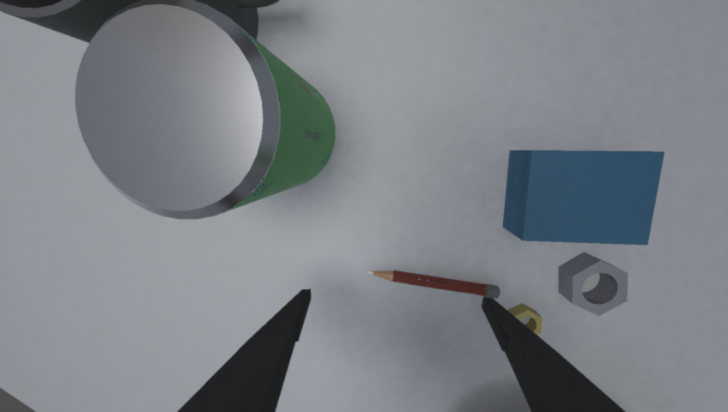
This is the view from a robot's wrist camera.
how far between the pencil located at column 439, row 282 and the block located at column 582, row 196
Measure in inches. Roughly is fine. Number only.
4
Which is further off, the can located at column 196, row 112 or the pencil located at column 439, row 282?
pencil
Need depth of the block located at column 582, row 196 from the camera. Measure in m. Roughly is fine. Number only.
0.17
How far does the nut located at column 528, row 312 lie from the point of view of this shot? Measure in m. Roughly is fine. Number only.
0.20
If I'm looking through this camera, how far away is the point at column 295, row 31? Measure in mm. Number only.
197
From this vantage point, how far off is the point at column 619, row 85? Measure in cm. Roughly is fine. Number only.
19
